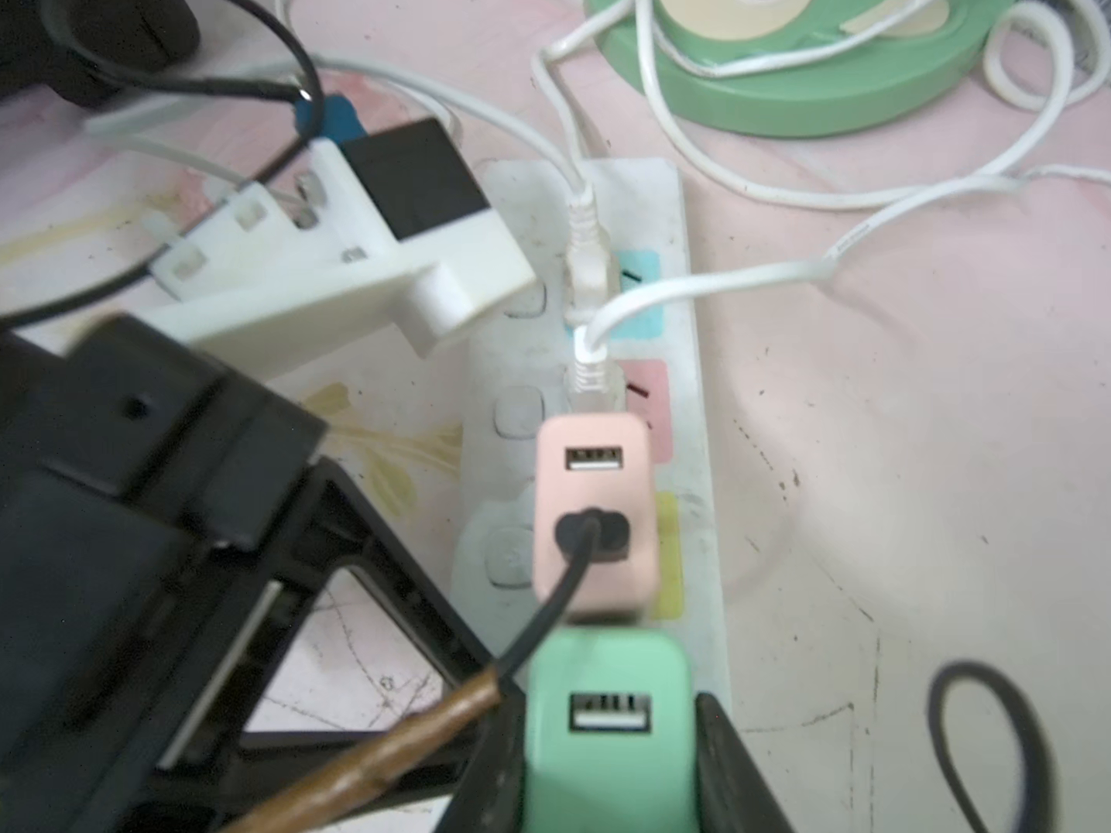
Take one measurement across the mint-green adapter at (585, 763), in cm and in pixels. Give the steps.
Physical span ≈ 2.5 cm
Endpoints: (526, 763), (695, 763)
Span in the image = 695 - 526 = 169 px
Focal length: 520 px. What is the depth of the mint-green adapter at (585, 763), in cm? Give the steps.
Distance from the camera = focal length × physical span / span in the image = 520 × 2.5 / 169 = 7.7 cm
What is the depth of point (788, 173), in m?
0.239
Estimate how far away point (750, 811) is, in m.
0.066
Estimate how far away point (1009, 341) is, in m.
0.209
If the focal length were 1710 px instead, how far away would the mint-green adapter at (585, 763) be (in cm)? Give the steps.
Distance from the camera = focal length × physical span / span in the image = 1710 × 2.5 / 169 = 25.3 cm
